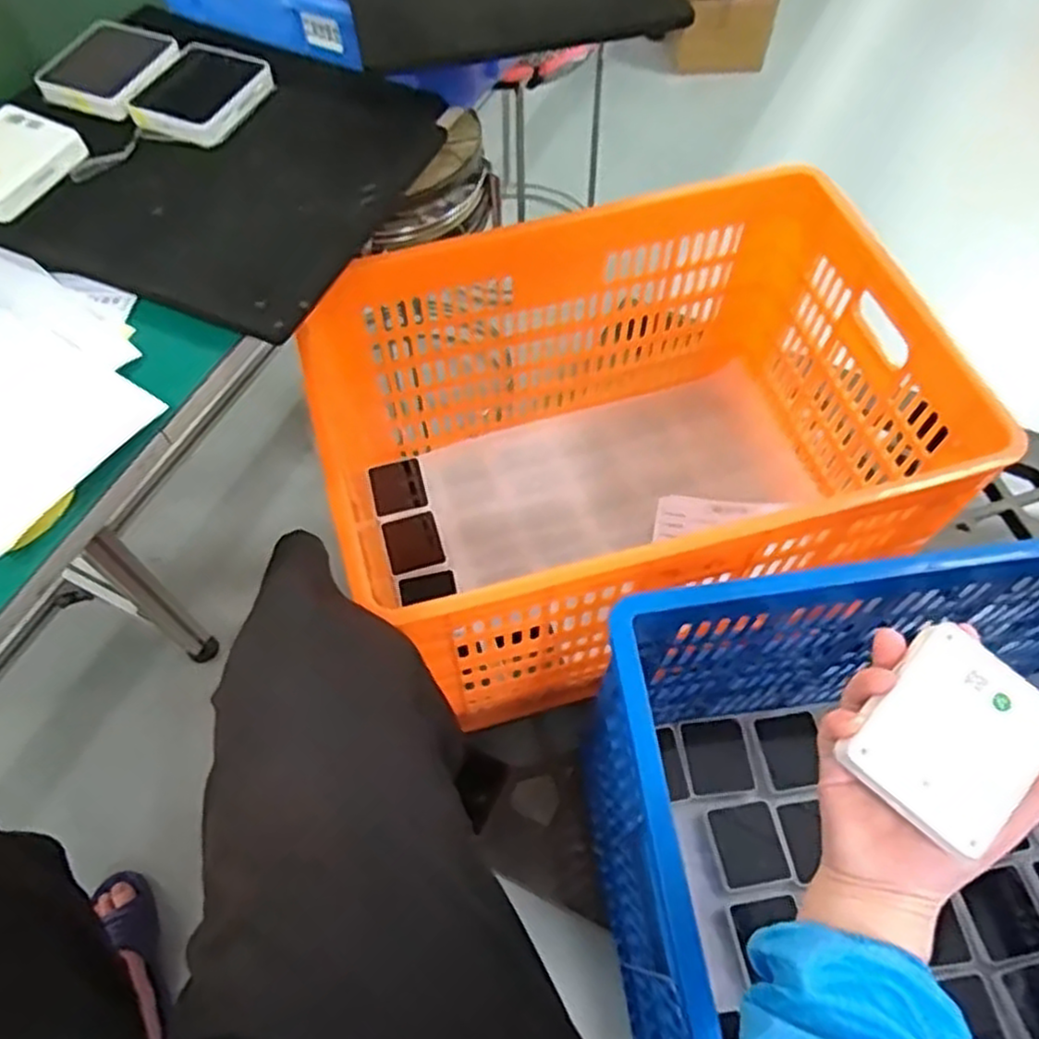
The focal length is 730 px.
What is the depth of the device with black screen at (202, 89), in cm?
62.1
